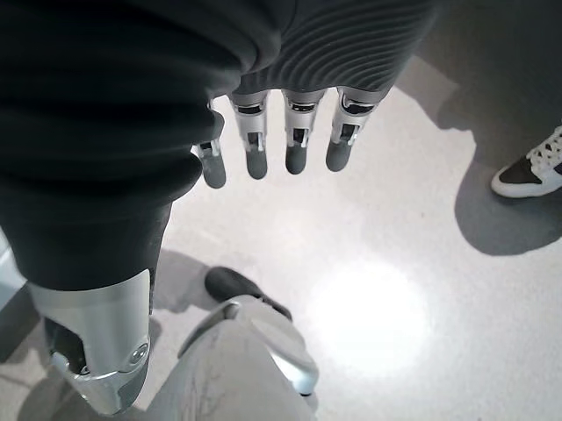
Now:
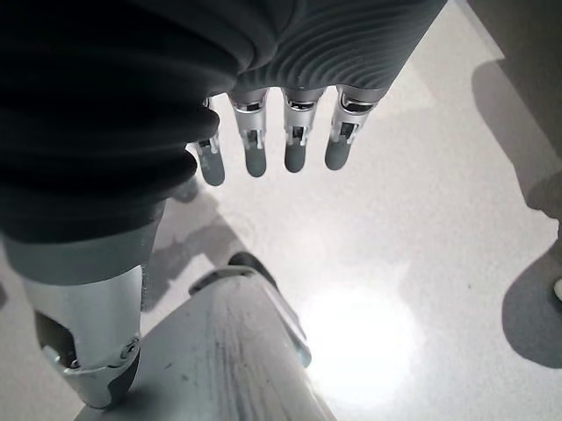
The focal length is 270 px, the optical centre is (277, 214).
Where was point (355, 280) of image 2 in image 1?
[331, 249]
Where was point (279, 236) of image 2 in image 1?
[248, 240]
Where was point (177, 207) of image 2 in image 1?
hidden
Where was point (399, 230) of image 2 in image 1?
[351, 189]
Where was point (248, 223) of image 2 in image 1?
[216, 240]
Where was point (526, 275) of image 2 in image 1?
[472, 182]
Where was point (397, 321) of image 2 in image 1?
[383, 269]
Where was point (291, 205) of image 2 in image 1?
[247, 208]
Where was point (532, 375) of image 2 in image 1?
[517, 264]
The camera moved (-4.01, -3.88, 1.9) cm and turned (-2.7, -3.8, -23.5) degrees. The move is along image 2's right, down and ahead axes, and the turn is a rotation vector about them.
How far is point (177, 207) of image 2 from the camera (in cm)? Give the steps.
Same point in image 1: hidden, so can't triangulate
Estimated depth ≈ 57.7 cm
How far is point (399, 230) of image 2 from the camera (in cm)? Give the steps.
Same point in image 1: (351, 189)
Lens distortion: small
With the camera's turn undone = (351, 189) rotated by (2.7, 3.8, 23.5) degrees = (377, 212)
Parallax in x = 377 - 399 = -22 px
Pixels from centre = 377 - 277 = 100 px
Depth = (focal length * move right - pixels from centre * move ahead) / parallax = (270 * (-4.01) - 100 * 1.9) / (-22) = (-1082.7 - 190) / (-22) = -1272.7 / (-22) = 57.9 cm
